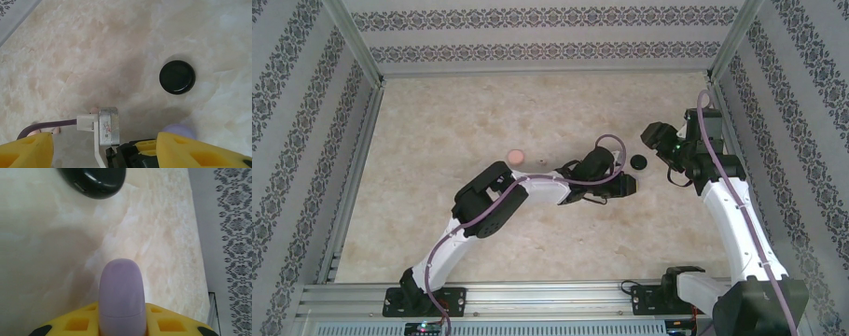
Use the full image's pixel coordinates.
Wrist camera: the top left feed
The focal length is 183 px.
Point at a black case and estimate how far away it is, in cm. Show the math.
Position in the image: (177, 77)
Edge pixels: (159, 77), (195, 77)
Size in pixels = 195 − 159 = 36 px
True size ≈ 4.8 cm
Depth = focal length × true size / size in pixels = 183 × 4.8 / 36 = 24.4 cm
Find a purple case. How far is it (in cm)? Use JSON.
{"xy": [179, 129], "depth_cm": 24.1}
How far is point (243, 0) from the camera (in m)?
0.234
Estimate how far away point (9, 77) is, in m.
0.566
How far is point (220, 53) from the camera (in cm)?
24.2
